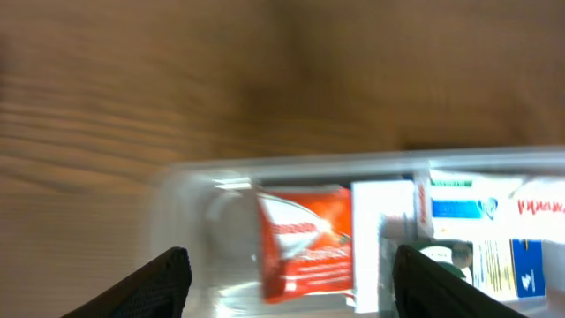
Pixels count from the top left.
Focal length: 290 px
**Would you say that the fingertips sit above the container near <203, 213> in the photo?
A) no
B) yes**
A

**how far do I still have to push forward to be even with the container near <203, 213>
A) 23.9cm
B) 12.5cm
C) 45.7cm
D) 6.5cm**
B

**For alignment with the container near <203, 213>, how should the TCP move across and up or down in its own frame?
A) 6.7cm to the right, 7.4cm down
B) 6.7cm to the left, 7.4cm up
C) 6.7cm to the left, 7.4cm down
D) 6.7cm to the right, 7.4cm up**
C

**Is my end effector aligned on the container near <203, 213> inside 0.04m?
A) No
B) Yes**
A

